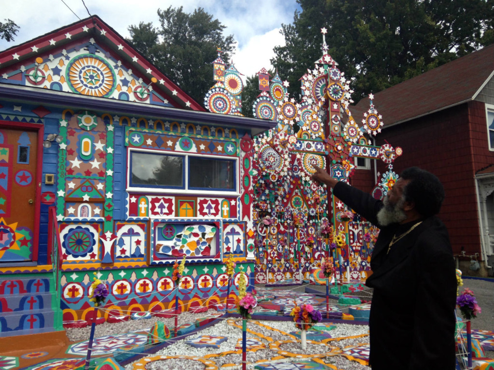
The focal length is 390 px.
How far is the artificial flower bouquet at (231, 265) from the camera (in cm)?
717.6
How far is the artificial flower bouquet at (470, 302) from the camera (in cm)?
448.4
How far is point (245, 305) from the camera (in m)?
4.43
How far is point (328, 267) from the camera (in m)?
7.47
